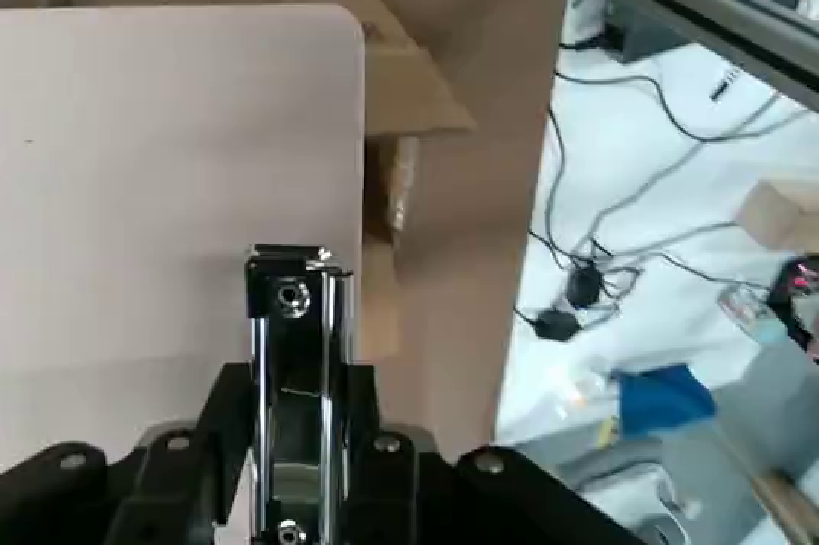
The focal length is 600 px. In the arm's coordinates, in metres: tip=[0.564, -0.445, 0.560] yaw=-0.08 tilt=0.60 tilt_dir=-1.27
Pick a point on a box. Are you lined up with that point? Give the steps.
Box: at (410, 103)
Where the gripper would land if lowered straight down: (301, 395)
Offset right in the picture ≈ 0.135 m
Offset up in the picture ≈ -0.082 m (measured in the arm's xy plane; from this camera angle, the point appears above the landing spot)
Picture right, in the arm's axes = (cos(yaw), sin(yaw)) = (cos(-0.08), sin(-0.08)) = (0.997, -0.080)
Picture up, in the arm's axes = (-sin(yaw), cos(yaw)) = (0.080, 0.997)
Move = offset right * picture right + offset up * picture up = 0.135 * (0.997, -0.080) + (-0.082) * (0.080, 0.997) = (0.128, -0.093) m
Goal = tip + move = (0.564, -0.445) + (0.128, -0.093) = (0.692, -0.538) m
Distance to move = sqrt(0.128^2 + (-0.093)^2) = 0.158 m
Lined up (within 0.02 m)? 0.158 >= 0.02, so no
